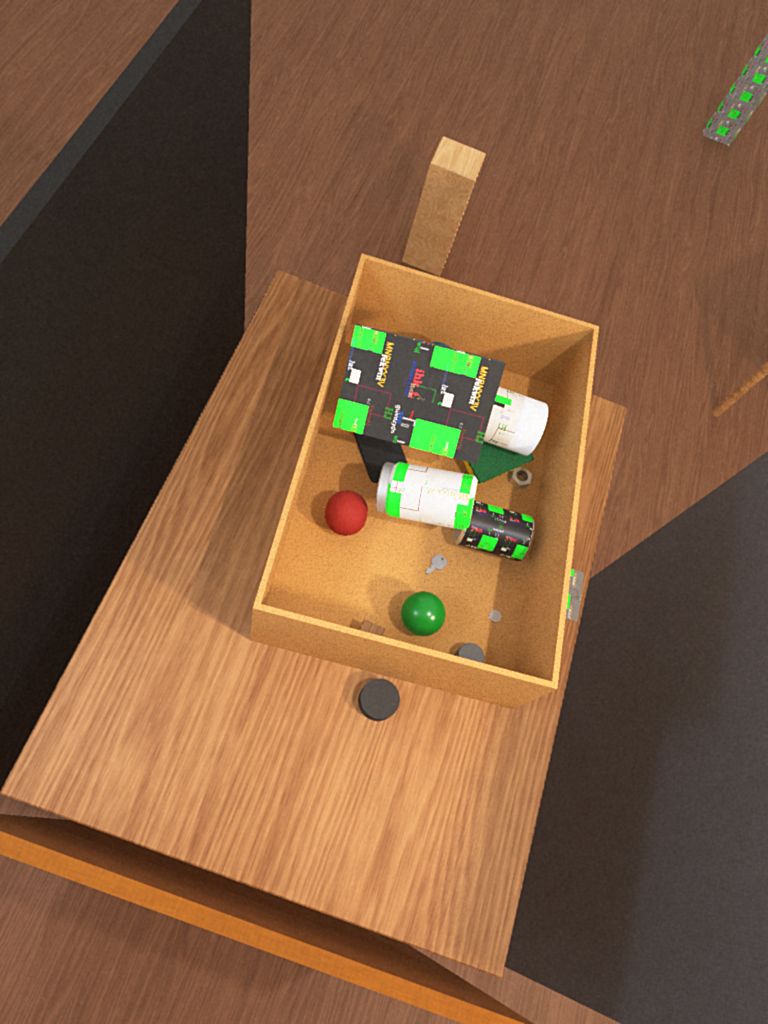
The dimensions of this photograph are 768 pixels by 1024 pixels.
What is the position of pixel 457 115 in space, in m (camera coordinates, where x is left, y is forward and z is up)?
(-0.279, 2.821, 1.507)

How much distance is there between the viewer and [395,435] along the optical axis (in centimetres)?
110.7

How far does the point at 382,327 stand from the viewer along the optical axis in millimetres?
1311

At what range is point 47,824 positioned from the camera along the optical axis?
1127 mm

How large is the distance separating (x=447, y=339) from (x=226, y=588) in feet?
1.896

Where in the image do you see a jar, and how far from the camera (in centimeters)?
[426, 495], 106.5 centimeters

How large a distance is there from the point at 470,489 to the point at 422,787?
423 mm

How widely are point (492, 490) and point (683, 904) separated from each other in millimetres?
686

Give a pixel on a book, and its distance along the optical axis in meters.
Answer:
(418, 393), 1.087 meters

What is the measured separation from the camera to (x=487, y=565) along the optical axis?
1185 mm

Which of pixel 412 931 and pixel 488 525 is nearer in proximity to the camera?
pixel 412 931

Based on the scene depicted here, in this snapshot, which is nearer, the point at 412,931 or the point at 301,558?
the point at 412,931

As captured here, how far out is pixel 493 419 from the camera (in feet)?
3.733

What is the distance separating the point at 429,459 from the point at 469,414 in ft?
0.560

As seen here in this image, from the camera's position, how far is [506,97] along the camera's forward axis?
2.914 m

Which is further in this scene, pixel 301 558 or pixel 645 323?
pixel 645 323

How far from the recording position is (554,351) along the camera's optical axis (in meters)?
1.270

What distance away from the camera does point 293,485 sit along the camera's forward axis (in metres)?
0.994

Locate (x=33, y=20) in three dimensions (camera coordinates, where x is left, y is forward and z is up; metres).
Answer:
(1.233, 2.611, 1.729)
